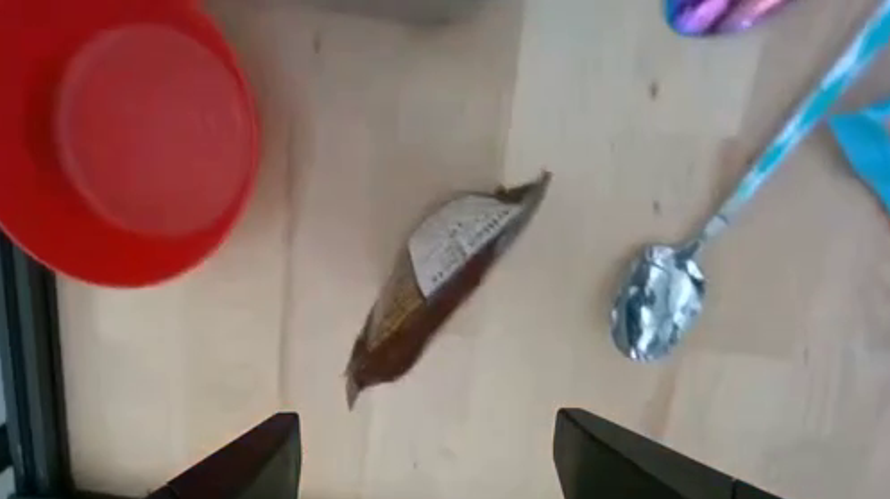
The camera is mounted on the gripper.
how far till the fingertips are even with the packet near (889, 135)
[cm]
13.1 cm.
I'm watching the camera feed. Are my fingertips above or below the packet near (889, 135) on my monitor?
Below.
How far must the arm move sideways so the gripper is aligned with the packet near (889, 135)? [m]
0.184 m right.
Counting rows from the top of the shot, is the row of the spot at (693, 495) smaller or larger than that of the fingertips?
Larger.
